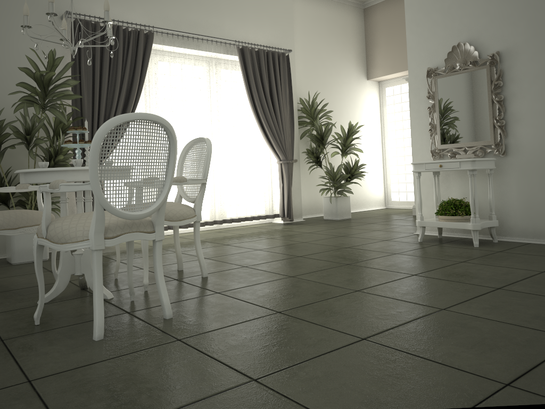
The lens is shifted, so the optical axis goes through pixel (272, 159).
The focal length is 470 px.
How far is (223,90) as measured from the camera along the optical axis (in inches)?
261

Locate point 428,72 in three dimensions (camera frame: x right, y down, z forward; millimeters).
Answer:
(1716, -965, 5160)

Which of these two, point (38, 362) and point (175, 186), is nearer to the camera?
point (38, 362)

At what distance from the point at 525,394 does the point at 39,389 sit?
164cm

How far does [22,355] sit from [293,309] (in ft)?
4.25

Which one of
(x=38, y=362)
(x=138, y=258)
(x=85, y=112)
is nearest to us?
(x=38, y=362)

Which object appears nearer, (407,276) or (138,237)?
(138,237)

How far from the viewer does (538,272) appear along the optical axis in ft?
10.3

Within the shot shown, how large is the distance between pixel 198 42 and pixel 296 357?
5323 millimetres

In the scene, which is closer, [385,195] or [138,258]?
[138,258]

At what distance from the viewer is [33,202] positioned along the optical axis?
4766 millimetres

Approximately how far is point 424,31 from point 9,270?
4802mm

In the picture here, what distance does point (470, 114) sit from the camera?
476 cm

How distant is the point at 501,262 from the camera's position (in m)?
3.54

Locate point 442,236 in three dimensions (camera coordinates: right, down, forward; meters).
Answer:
(1.83, 0.82, 5.05)

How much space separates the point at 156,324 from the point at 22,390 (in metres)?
0.77

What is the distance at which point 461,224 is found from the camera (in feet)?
14.4

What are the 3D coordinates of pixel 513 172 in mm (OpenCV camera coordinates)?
(2309, 117, 4495)

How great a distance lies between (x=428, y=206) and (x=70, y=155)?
3.87 m

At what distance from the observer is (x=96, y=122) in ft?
17.4

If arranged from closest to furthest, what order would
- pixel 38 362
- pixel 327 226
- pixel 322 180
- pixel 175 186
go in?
pixel 38 362, pixel 175 186, pixel 327 226, pixel 322 180

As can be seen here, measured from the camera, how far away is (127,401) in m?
1.56

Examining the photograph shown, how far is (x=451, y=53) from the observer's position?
4.95m
